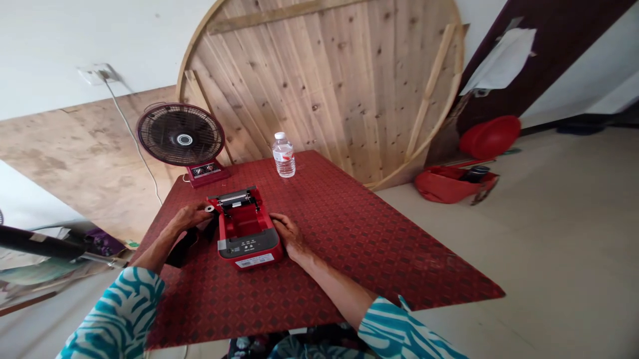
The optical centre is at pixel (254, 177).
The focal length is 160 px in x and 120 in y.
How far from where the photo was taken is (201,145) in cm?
64.4

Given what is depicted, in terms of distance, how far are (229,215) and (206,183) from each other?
1.082 ft

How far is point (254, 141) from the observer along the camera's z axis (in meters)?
0.884

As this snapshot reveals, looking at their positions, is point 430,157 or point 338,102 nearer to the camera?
point 338,102

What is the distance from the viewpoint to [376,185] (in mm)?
1273

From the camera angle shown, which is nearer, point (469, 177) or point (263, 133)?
point (263, 133)

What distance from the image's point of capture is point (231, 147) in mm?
900

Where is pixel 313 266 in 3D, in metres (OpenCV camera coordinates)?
(0.110, 0.218, 0.297)

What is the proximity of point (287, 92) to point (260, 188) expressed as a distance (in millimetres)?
638

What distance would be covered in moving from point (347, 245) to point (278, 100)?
82.6cm

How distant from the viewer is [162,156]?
0.653m

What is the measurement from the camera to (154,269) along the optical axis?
0.303 m

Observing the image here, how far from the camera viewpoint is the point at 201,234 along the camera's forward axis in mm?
451

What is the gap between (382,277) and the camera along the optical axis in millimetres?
299

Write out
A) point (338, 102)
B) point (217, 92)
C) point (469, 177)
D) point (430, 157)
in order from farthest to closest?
point (430, 157)
point (469, 177)
point (338, 102)
point (217, 92)

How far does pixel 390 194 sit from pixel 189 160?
168.9 cm

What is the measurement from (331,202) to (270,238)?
269 mm

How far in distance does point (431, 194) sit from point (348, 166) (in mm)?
701

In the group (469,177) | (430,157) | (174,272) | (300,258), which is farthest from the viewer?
(430,157)

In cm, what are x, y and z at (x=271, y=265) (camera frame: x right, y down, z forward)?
(3.8, 25.3, 35.0)

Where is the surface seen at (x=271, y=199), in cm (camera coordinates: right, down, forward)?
(5.9, 9.5, 53.3)

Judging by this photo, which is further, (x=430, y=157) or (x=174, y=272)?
(x=430, y=157)

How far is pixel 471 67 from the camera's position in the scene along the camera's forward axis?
971 mm
